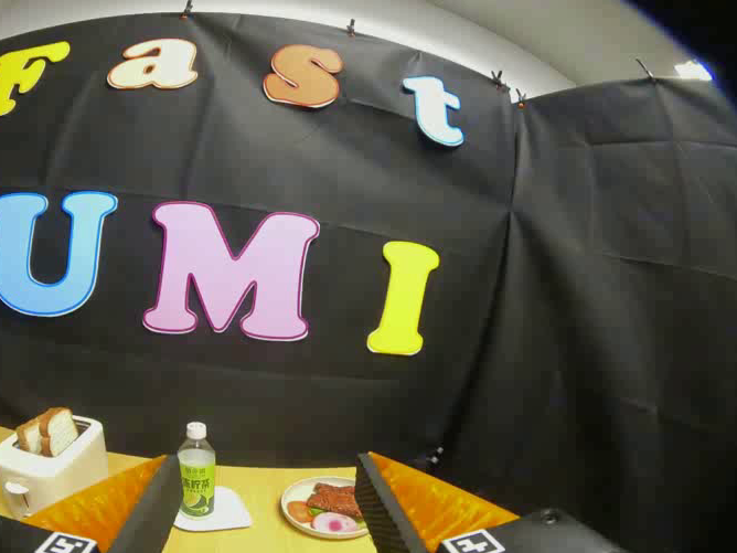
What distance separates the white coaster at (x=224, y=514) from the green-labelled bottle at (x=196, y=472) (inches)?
roughly 4.8 in

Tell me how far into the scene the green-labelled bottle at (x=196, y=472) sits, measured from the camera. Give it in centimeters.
The camera is 40.6 cm from the green-labelled bottle at (x=196, y=472).

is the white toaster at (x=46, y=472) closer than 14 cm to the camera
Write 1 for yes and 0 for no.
0

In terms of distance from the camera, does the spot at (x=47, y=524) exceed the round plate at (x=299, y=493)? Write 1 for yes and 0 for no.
0

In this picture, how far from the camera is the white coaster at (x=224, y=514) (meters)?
It's roughly 0.430 m from the lens.

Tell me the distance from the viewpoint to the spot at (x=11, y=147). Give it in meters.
It's about 0.492 m away.

